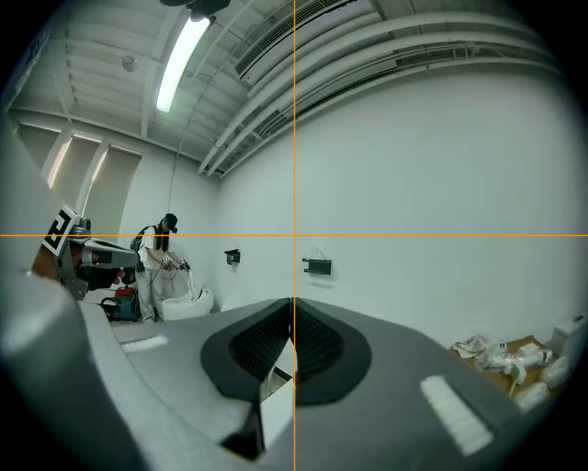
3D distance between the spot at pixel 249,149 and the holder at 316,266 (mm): 2280
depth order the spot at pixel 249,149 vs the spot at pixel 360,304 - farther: spot at pixel 249,149
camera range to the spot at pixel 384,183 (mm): 816
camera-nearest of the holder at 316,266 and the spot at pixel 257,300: holder at 316,266
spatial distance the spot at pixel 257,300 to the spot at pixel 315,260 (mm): 931
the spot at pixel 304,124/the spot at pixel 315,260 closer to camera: spot at pixel 315,260
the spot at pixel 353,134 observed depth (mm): 1007
